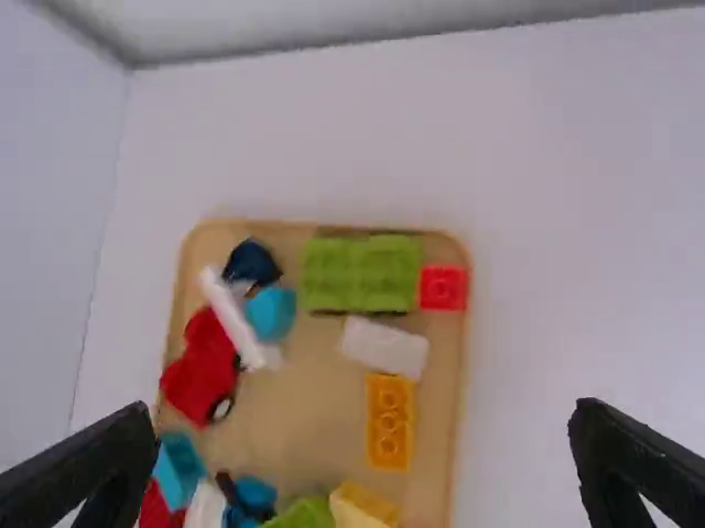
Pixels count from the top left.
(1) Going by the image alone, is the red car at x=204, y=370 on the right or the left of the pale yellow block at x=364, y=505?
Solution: left
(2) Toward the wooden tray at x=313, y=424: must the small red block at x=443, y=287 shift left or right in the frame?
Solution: left
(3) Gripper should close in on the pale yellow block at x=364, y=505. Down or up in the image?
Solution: down
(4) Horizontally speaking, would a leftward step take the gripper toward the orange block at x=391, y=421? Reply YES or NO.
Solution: NO.
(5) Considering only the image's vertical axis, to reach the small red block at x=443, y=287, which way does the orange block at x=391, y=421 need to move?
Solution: up
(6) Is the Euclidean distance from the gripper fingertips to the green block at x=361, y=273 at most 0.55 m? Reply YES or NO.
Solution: YES.
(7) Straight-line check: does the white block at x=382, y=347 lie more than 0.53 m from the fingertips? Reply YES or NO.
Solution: NO.
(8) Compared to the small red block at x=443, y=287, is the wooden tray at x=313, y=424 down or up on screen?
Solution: down
